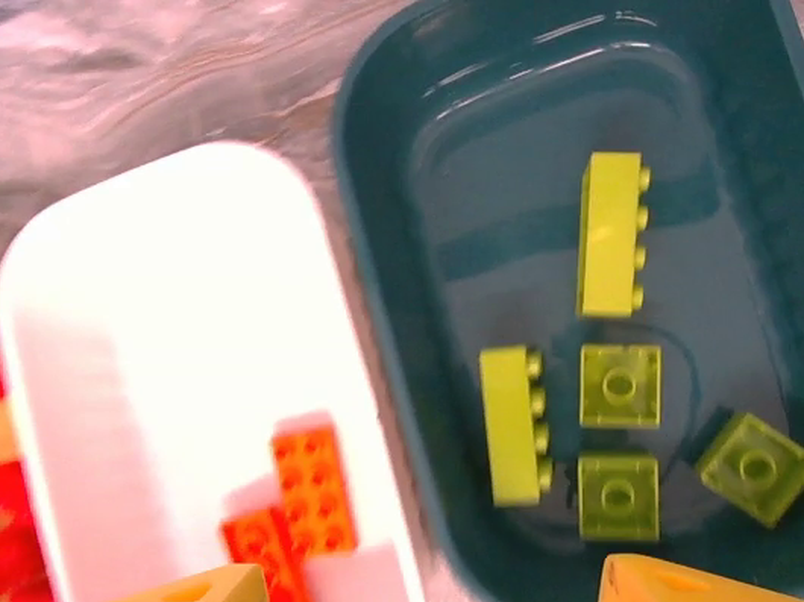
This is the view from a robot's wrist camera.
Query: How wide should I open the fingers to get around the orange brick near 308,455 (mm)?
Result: That'd be about 32 mm.
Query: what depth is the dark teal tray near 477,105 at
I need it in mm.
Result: Approximately 270 mm.
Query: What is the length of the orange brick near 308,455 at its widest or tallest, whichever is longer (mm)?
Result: 59 mm, roughly.
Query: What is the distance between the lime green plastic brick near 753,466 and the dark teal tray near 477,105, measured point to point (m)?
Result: Roughly 0.195 m.
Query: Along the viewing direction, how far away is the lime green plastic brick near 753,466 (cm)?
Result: It's 23.4 cm away.
